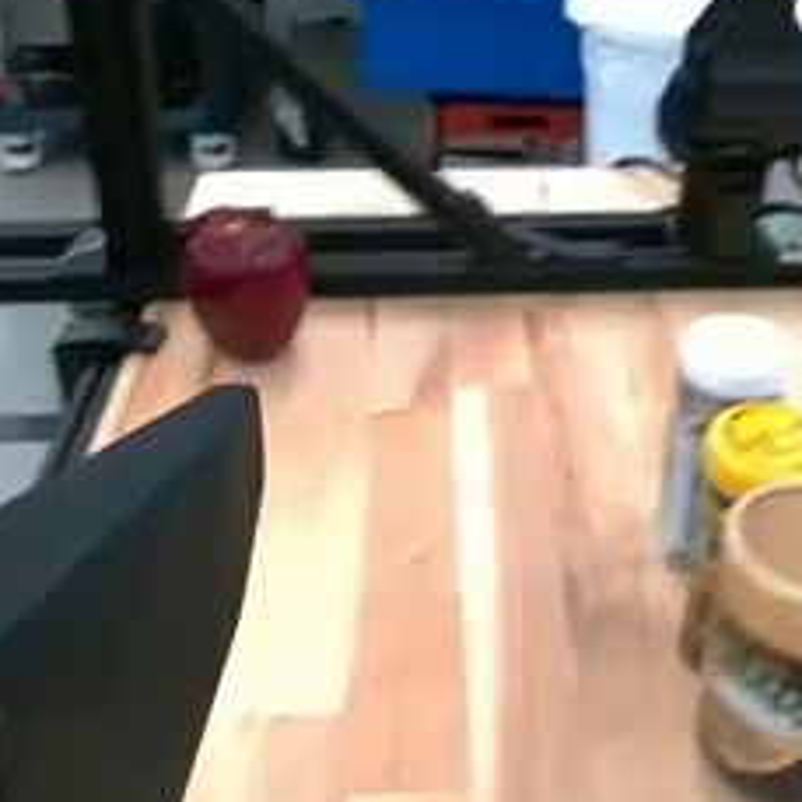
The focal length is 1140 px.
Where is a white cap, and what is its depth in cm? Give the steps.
Position in the image: (740, 351)
Edge pixels: (681, 357), (793, 357)
Size in pixels = 793 - 681 = 112 px
Physical size ~ 4.7 cm
Depth = focal length * physical size / size in pixels = 1140 * 4.7 / 112 = 47.8 cm
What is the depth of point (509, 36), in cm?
205.4
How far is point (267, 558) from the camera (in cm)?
50.9
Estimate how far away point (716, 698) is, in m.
0.387
